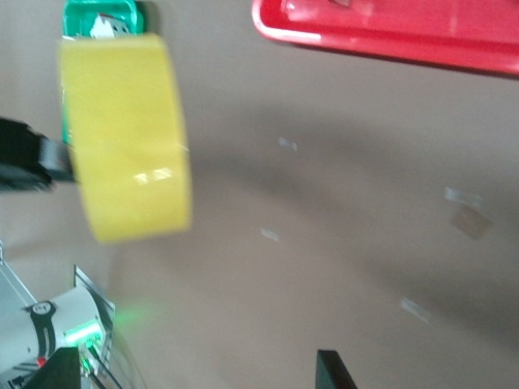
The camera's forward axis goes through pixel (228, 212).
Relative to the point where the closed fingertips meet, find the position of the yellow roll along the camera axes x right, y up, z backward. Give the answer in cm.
-5.4, 12.4, -8.3
